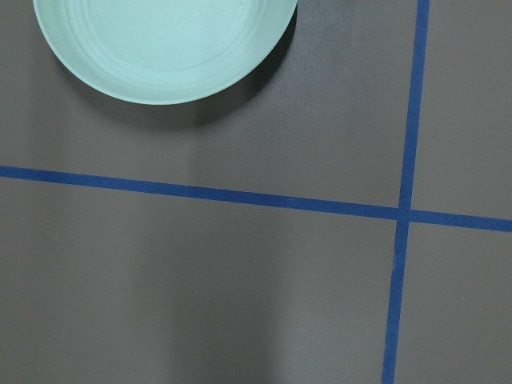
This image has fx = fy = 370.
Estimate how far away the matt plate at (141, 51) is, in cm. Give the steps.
Actual span: about 17.6 cm
Edges: (54, 52), (270, 52)
Apparent span = 270 - 54 = 216 px
Depth = focal length * actual span / apparent span = 370 * 17.6 / 216 = 30.1 cm
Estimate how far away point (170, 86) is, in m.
0.31
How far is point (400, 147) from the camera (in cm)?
31.3
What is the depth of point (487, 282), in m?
0.30
